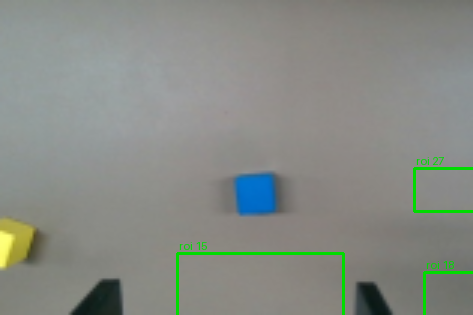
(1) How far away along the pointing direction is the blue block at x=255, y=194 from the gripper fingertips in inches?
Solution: 14.1 inches
